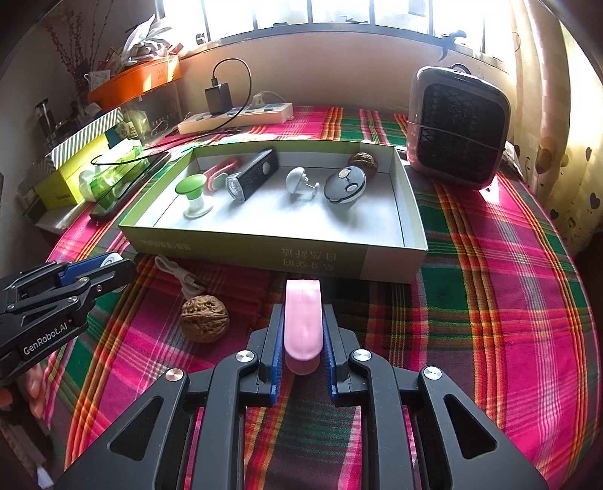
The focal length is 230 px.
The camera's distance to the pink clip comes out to 10.4 cm.
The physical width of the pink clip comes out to 1.8 cm.
